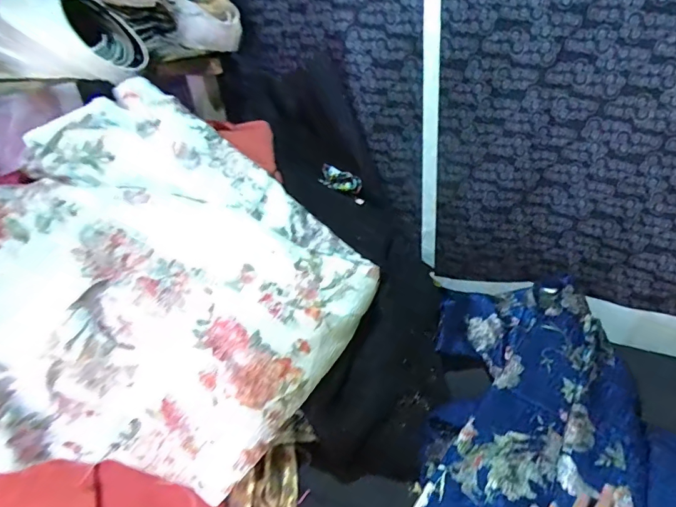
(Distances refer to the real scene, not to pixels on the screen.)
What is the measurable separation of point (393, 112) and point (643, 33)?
42.0cm

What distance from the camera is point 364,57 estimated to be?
2.814 ft

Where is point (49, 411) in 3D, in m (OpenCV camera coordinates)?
(-0.315, 0.178, 0.509)

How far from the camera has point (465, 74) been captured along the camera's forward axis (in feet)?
2.616

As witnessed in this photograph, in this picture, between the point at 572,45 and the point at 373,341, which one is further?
the point at 572,45

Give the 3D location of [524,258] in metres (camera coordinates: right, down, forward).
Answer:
(0.408, 0.013, 0.914)

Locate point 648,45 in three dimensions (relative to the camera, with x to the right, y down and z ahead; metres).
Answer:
(0.479, -0.317, 0.661)

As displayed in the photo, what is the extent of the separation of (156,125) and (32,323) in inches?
11.51

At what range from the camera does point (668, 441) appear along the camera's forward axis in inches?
19.18

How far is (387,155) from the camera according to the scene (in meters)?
0.900

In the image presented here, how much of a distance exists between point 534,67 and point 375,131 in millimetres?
307

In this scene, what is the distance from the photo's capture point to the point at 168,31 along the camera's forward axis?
2.937 ft

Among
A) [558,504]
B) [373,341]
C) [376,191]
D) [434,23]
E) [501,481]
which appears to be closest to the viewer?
[558,504]

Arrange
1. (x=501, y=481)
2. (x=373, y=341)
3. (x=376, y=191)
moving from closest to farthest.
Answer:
(x=501, y=481)
(x=373, y=341)
(x=376, y=191)

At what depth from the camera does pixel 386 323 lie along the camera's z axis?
62.8 cm

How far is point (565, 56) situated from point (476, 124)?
0.174m

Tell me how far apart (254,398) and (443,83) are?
2.098 feet

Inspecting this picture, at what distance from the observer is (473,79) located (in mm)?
794

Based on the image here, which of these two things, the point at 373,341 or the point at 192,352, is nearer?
the point at 192,352

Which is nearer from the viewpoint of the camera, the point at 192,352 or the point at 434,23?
the point at 192,352

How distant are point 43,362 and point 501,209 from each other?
77.7cm

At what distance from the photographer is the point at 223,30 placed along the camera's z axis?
0.908 m

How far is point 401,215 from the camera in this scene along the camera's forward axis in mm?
939
